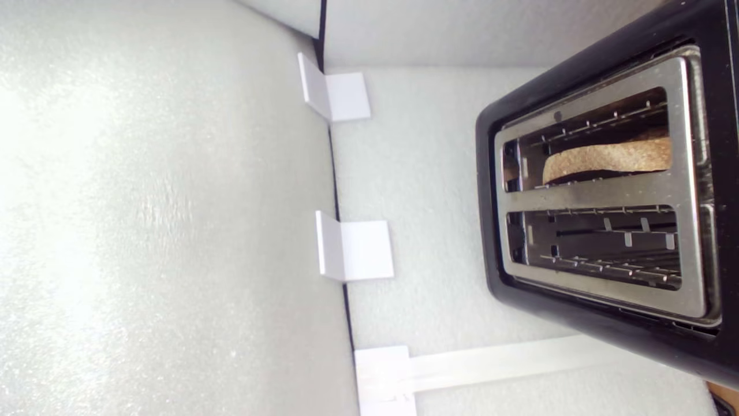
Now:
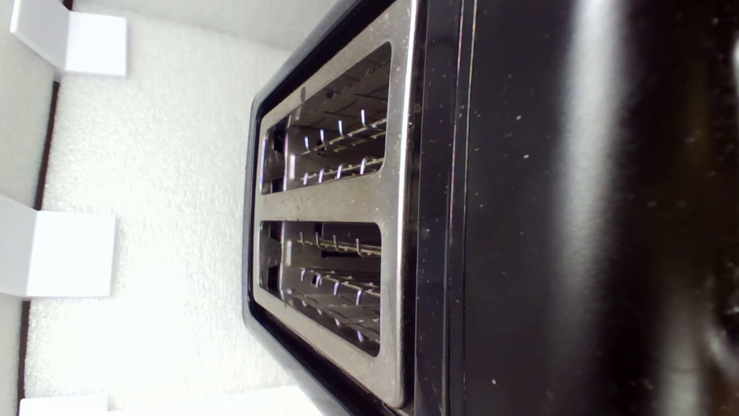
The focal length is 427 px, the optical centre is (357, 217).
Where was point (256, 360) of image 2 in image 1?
[501, 320]
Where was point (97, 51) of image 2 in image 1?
[348, 101]
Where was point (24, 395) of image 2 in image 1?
[355, 347]
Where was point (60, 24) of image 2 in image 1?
[323, 87]
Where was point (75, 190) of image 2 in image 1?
[357, 206]
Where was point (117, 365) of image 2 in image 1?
[408, 324]
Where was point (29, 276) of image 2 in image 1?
[345, 266]
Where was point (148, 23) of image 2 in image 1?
[376, 72]
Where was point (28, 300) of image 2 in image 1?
[345, 283]
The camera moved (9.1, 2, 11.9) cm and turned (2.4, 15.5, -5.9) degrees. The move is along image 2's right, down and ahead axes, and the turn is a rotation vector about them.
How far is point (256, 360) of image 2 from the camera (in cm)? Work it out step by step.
Same point in image 1: (501, 320)
Lens distortion: small
With the camera's turn undone = (501, 320) rotated by (-2.4, -15.5, 5.9) degrees = (370, 342)
Parallax in x = 370 - 256 = 114 px
Pixels from centre = 370 - 357 = 13 px
Depth = (focal length × move right - pixels from centre × move ahead) / parallax = (427 × 9.1 - 13 × 11.9) / 114 = (3885.7 - 154.7) / 114 = 3731 / 114 = 32.7 cm
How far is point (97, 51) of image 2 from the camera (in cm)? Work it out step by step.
Same point in image 1: (348, 101)
Lens distortion: small
With the camera's turn undone = (348, 101) rotated by (-2.4, -15.5, 5.9) degrees = (241, 109)
Parallax in x = 241 - 97 = 144 px
Pixels from centre = 241 - 357 = -116 px
Depth = (focal length × move right - pixels from centre × move ahead) / parallax = (427 × 9.1 - (-116) × 11.9) / 144 = (3885.7 - (-1380.4)) / 144 = 5266.1 / 144 = 36.6 cm
